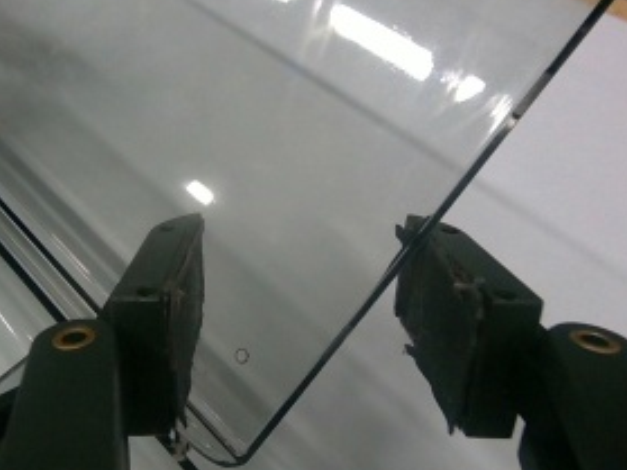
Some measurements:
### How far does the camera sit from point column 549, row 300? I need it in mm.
185

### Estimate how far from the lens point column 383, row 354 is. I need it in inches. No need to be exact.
6

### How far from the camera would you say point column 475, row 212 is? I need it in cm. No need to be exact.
20

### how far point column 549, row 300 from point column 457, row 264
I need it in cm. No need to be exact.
12

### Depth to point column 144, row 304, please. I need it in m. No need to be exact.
0.07

